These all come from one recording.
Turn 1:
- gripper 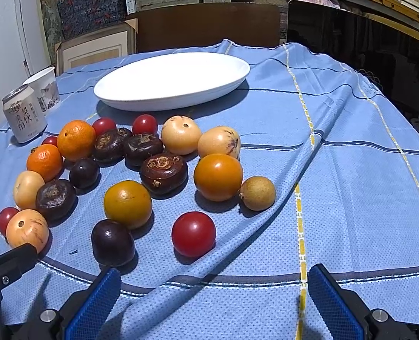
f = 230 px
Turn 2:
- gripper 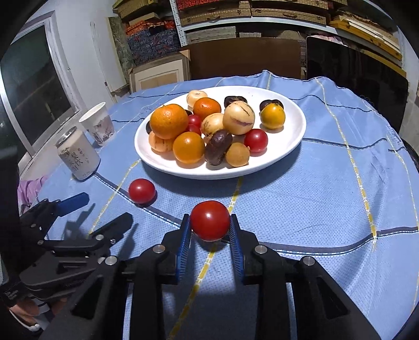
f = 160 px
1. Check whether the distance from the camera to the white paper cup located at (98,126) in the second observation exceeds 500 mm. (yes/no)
No.
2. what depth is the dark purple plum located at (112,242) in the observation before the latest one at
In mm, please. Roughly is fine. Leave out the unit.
131
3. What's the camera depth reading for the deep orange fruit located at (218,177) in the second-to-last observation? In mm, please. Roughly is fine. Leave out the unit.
168
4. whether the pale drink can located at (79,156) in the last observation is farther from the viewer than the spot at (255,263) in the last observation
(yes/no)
Yes.
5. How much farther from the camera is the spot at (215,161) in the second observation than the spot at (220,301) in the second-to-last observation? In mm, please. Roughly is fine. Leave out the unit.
48
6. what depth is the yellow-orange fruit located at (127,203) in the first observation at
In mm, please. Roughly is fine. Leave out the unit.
152
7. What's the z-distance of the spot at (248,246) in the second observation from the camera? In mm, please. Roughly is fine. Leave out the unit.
82
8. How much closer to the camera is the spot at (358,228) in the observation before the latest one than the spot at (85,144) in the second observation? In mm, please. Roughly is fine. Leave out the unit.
60
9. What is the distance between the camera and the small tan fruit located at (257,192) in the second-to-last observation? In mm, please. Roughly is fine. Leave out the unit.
163
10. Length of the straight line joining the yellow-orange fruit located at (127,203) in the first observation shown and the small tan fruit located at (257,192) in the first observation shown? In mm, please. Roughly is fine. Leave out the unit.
92
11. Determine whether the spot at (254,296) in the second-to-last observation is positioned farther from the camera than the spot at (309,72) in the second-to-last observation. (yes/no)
No.
